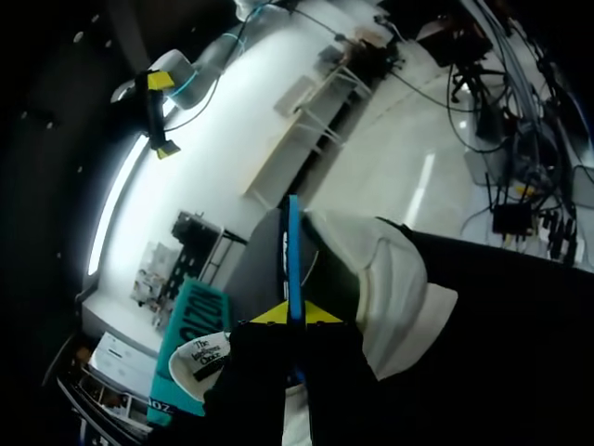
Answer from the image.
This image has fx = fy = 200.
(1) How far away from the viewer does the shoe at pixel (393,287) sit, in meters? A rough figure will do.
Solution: The depth is 0.09 m.
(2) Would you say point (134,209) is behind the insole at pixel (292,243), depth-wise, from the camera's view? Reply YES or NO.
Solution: YES.
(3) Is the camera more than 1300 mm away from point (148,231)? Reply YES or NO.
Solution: YES.
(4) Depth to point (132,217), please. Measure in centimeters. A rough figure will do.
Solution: Close to 227 cm.
